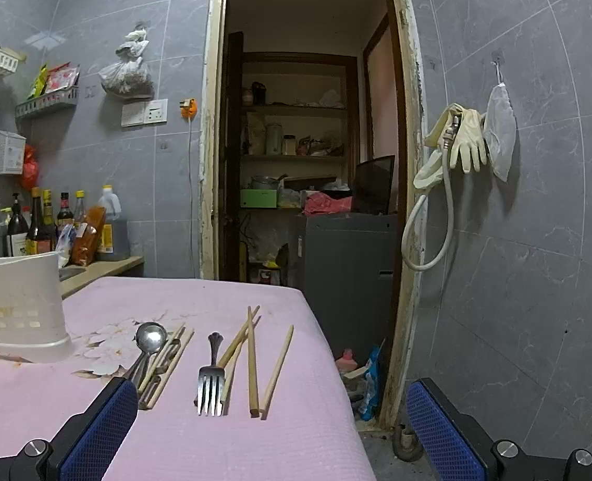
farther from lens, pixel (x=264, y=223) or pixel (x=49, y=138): pixel (x=264, y=223)
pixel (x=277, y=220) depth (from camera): 90.7 inches
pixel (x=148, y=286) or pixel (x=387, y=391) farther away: pixel (x=387, y=391)
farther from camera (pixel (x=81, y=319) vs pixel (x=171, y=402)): pixel (x=81, y=319)
